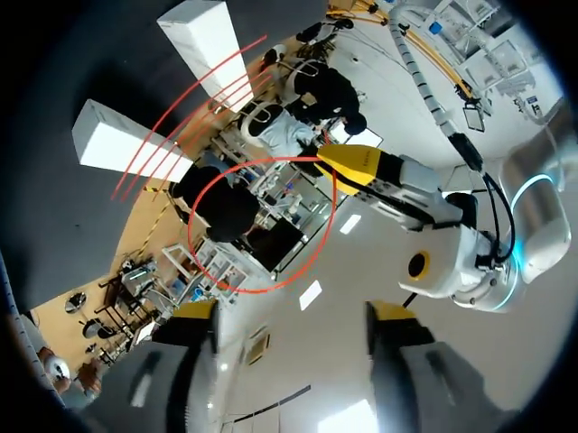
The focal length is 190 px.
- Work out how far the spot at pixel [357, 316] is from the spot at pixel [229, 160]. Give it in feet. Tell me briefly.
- Estimated: 8.9 feet.
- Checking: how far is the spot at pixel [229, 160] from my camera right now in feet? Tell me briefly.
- 8.2 feet, roughly.
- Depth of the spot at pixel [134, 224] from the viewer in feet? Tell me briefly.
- Approximately 4.8 feet.
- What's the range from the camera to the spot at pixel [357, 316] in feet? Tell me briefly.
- Estimated at 6.9 feet.
